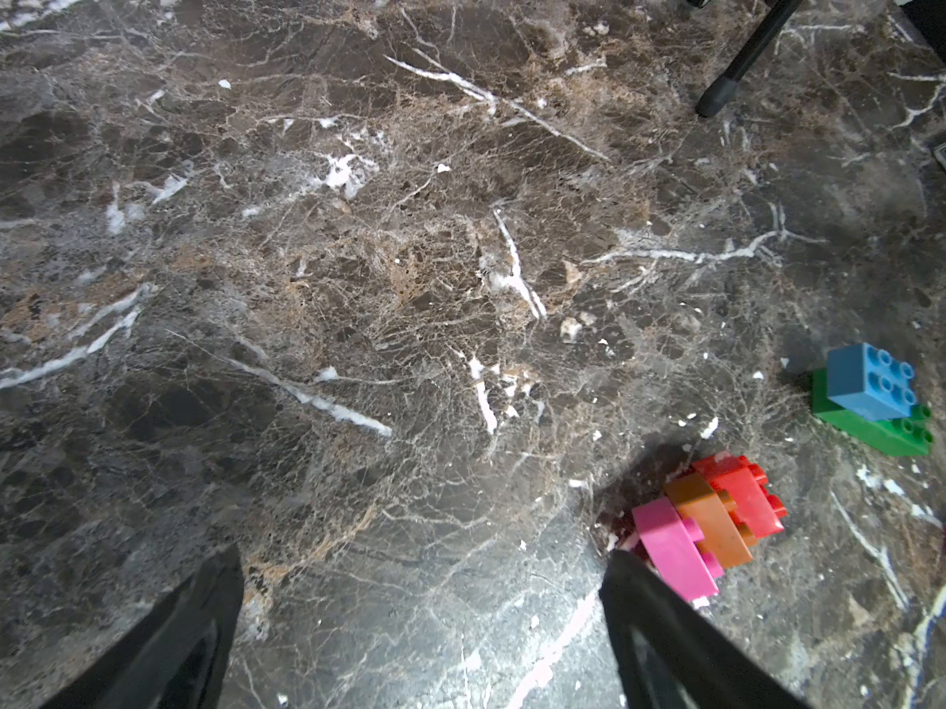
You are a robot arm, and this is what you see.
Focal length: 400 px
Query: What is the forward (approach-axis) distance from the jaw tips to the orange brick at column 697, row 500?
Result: 7.7 cm.
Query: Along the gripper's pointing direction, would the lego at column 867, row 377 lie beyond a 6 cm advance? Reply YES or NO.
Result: YES.
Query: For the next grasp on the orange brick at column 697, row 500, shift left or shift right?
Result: Right.
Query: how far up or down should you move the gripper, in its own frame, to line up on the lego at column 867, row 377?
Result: 3.3 cm down.
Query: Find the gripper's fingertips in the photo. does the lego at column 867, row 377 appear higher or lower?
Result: Higher.
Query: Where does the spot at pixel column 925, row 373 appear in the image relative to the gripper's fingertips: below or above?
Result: Above.
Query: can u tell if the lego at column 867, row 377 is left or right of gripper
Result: Right.
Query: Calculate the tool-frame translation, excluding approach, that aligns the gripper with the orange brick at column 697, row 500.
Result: 13.7 cm to the right / 6.2 cm down.
